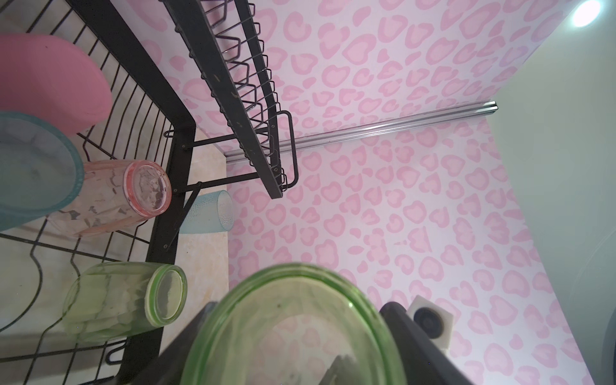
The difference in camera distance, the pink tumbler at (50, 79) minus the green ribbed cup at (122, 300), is -7 centimeters.
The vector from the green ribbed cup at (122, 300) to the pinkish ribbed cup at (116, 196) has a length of 10 centimeters.
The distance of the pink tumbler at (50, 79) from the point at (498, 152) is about 103 centimeters.
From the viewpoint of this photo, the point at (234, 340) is 7 centimeters away.
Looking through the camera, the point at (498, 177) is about 71 centimeters away.
